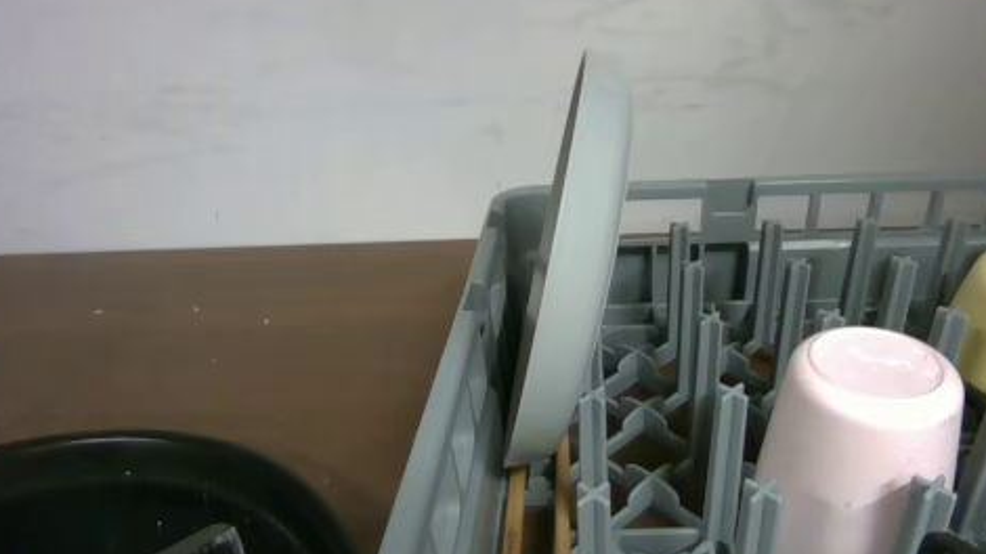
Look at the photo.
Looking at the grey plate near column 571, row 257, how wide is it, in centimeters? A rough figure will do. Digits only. 2
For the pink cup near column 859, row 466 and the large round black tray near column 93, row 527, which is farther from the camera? large round black tray
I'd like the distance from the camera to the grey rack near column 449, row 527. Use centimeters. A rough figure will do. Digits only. 23
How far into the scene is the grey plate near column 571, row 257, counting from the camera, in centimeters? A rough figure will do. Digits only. 22
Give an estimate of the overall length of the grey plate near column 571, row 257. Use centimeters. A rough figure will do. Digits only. 15
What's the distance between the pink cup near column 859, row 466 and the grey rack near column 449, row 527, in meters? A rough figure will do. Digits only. 0.14
